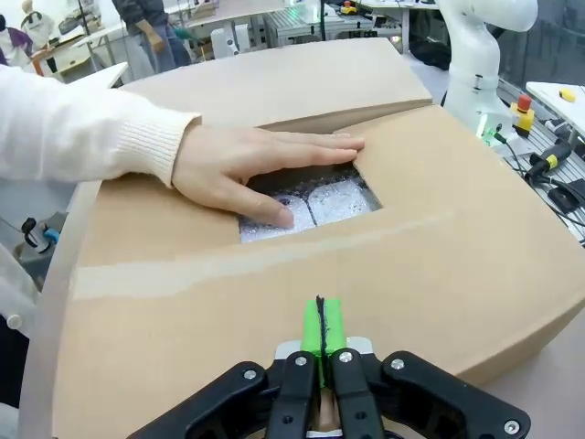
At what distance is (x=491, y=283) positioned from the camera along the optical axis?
0.159 meters

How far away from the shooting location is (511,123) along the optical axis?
656 millimetres

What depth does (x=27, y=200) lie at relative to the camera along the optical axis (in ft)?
6.656

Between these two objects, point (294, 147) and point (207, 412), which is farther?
point (294, 147)

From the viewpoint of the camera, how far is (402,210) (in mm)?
207

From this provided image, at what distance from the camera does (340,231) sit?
200 mm

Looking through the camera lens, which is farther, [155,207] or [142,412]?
[155,207]

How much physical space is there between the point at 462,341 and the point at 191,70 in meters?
0.356

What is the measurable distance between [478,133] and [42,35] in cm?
474.4

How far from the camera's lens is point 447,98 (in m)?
0.659

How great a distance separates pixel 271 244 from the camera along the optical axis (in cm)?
19.7

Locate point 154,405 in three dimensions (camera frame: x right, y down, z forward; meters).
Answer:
(-0.064, 0.085, 0.130)

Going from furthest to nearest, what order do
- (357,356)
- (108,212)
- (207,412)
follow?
(108,212) → (357,356) → (207,412)

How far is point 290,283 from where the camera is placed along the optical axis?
0.176 meters

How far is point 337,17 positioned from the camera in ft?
5.864

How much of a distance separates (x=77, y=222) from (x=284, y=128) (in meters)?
0.319

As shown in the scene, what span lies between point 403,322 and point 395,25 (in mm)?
2545

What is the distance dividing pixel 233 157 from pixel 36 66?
14.082 feet

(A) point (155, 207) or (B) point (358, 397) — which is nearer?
(B) point (358, 397)

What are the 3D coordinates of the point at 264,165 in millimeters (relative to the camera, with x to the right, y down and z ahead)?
(-21, -45, 254)

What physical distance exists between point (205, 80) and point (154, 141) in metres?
0.123

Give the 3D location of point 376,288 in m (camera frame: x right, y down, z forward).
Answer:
(0.045, 0.034, 0.169)

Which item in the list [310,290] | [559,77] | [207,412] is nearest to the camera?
[207,412]
